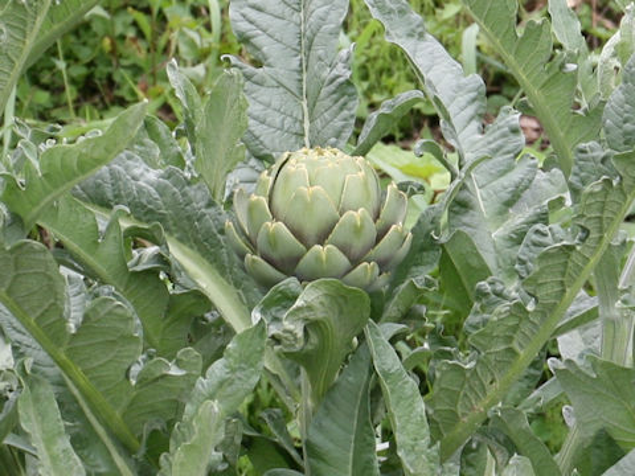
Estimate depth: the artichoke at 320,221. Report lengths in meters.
I'd estimate 0.98 m.

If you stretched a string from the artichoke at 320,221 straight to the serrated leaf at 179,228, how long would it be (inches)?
5 in

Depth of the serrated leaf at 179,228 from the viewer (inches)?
43 in from the camera.

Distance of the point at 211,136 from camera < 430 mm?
no

